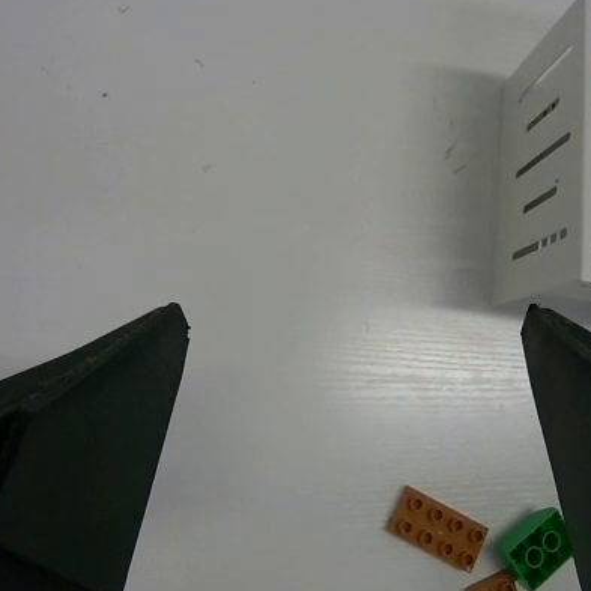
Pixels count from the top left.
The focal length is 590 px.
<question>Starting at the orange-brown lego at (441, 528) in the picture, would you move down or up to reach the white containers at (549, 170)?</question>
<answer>up</answer>
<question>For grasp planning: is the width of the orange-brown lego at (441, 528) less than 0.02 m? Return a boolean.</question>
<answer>false</answer>
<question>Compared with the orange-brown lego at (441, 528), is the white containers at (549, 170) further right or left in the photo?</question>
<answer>right</answer>
